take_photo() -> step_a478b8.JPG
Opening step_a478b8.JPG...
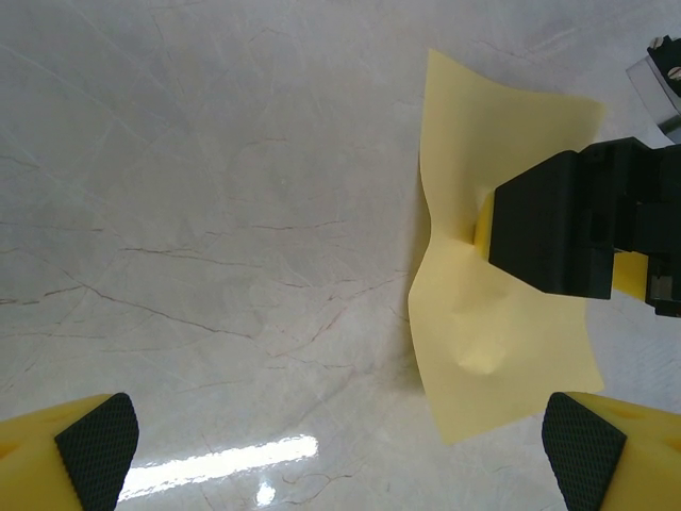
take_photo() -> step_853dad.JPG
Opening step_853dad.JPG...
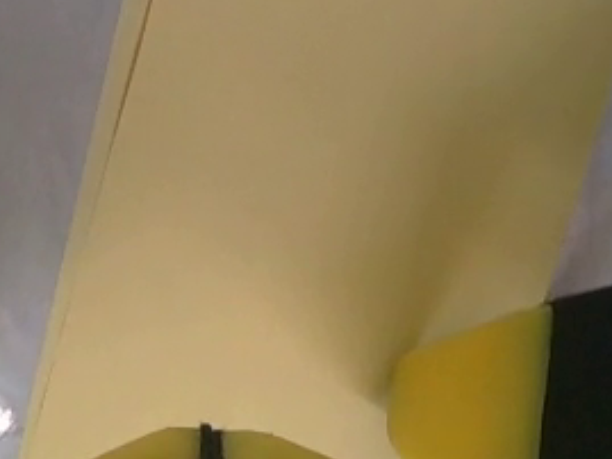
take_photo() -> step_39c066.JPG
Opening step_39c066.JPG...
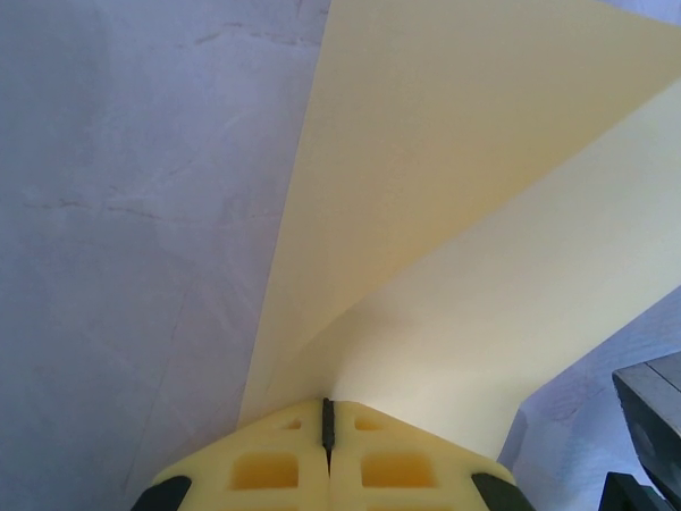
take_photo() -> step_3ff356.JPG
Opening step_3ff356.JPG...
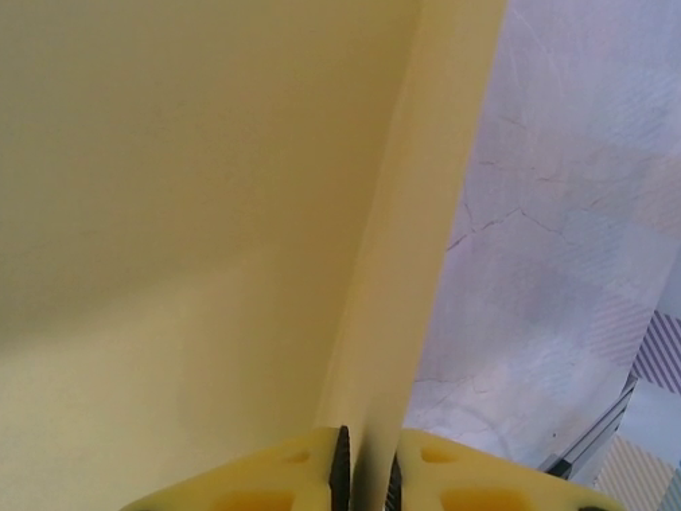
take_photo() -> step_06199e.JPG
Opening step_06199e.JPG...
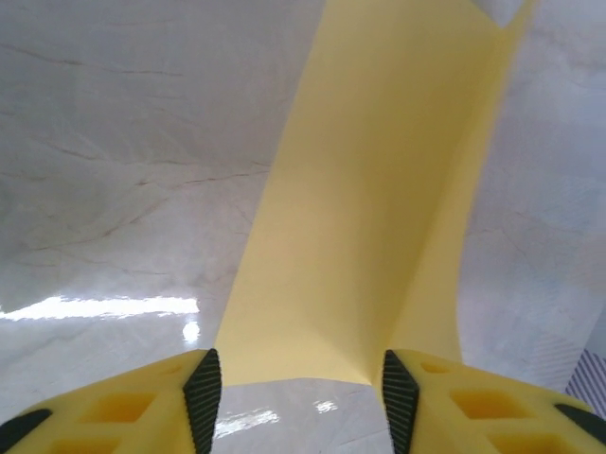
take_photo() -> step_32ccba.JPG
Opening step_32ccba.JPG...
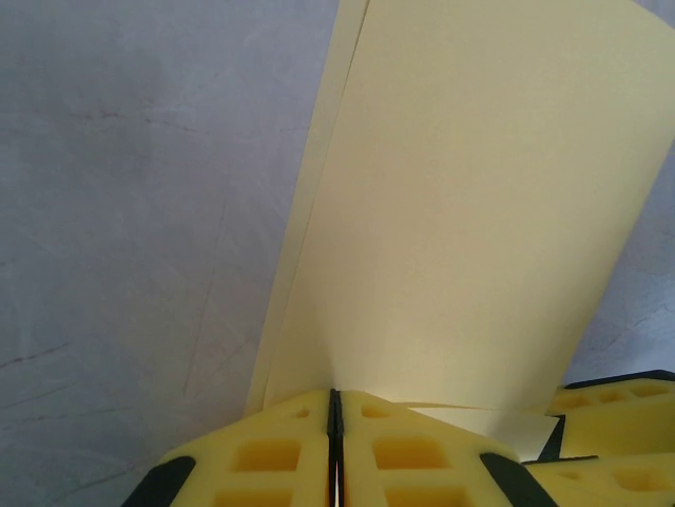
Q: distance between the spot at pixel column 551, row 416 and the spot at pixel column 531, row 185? 3.1 inches
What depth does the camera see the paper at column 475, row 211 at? 4.1 inches
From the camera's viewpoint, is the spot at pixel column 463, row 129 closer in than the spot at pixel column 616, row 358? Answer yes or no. yes
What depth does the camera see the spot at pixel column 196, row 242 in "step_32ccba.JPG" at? 2.7 inches
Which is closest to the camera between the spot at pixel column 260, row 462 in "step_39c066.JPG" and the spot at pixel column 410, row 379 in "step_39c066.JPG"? the spot at pixel column 260, row 462 in "step_39c066.JPG"
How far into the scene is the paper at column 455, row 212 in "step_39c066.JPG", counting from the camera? 4.0 inches
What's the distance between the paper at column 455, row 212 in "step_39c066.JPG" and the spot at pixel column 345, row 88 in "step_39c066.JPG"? 1.6 inches
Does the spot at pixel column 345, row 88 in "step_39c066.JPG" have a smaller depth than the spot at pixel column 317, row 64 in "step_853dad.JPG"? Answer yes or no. yes
